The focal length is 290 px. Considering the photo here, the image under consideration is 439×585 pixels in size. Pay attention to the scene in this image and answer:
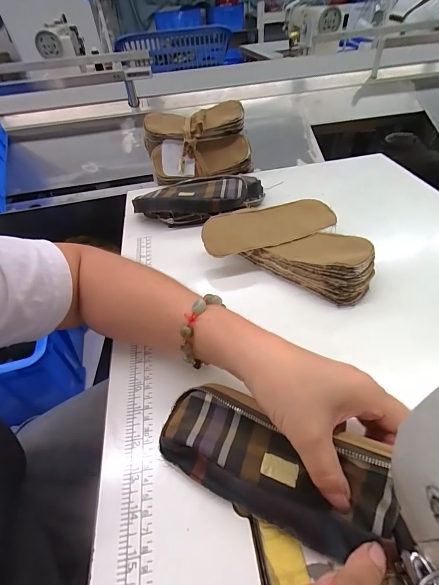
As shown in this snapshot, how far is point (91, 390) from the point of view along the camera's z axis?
407mm

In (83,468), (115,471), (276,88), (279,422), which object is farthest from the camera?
(276,88)

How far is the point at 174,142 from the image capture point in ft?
1.837

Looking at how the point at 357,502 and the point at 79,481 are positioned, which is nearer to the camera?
the point at 357,502

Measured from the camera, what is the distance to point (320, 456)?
185 mm

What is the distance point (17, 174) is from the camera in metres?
0.711

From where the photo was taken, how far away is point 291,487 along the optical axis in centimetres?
20.1

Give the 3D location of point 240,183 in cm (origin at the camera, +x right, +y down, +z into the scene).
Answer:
(3.2, -17.2, 45.4)

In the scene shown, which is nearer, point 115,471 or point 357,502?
point 357,502

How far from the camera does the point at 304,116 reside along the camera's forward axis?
829 mm

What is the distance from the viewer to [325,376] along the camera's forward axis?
0.199 meters

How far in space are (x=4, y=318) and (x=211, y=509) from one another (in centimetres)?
21.9

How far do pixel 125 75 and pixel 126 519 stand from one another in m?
0.894

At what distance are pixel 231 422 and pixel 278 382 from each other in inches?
2.53

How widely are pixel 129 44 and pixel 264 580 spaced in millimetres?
1407

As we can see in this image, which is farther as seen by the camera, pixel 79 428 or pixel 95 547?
pixel 79 428

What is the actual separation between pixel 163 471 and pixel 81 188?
2.235 ft

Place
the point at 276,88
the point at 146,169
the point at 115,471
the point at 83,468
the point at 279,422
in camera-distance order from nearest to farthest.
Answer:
the point at 279,422
the point at 115,471
the point at 83,468
the point at 146,169
the point at 276,88

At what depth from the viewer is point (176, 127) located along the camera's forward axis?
1.838 feet

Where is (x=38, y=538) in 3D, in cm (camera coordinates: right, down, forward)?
(-19.4, 26.4, 30.9)

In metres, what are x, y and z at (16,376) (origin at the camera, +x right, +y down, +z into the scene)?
(-0.353, 0.146, 0.501)

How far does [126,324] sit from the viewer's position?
10.64 inches

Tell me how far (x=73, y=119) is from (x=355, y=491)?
981 millimetres
